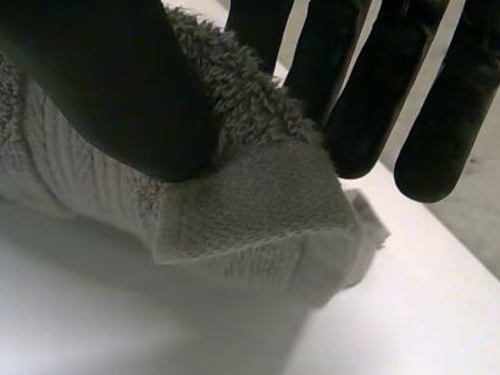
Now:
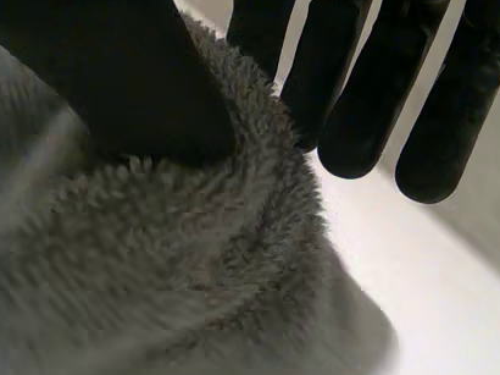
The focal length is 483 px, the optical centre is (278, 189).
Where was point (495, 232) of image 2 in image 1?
[451, 208]
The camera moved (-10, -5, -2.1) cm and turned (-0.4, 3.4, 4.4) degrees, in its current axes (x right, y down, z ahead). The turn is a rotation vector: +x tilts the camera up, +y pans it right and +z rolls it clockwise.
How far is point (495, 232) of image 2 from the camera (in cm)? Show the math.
Match in image 1: (451, 208)
Lens distortion: small
Corrected for the turn = (451, 208) rotated by (0.4, -3.4, -4.4) degrees = (420, 192)
Parallax in x = 420 − 495 = -75 px
Pixels from centre = 420 − 278 = 142 px
Depth = (focal length × move right − pixels from centre × move ahead) / parallax = (483 × (-10) − 142 × (-2.1)) / (-75) = (-4830 − (-298.2)) / (-75) = -4531.8 / (-75) = 60.4 cm
